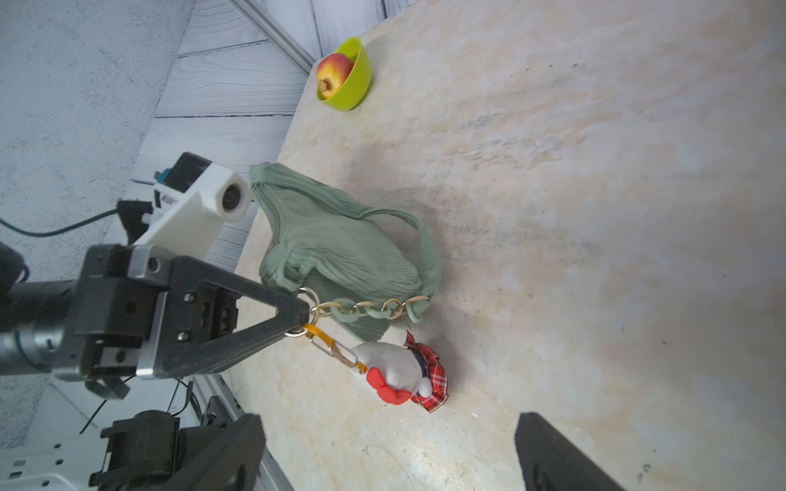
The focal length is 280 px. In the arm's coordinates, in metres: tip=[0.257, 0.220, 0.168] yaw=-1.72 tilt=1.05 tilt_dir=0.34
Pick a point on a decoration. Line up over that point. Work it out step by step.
Decoration: at (402, 373)
Where the gripper would land: (521, 402)
Offset right in the image ≈ -0.057 m
Offset up in the image ≈ 0.018 m
Image right, in the arm's axes = (cos(yaw), sin(yaw)) = (cos(-1.72), sin(-1.72)) = (-0.149, -0.989)
Image up, in the arm's axes = (-sin(yaw), cos(yaw)) = (0.989, -0.149)
Move = offset right × image right + offset up × image up = -0.057 × (-0.149, -0.989) + 0.018 × (0.989, -0.149) = (0.026, 0.054) m
Target = tip + move = (0.257, 0.220) + (0.026, 0.054) = (0.283, 0.274) m
Length of the move = √(0.026² + 0.054²) = 0.060 m
Lined up before the move (within 0.02 m)? 0.060 ≥ 0.02, so no
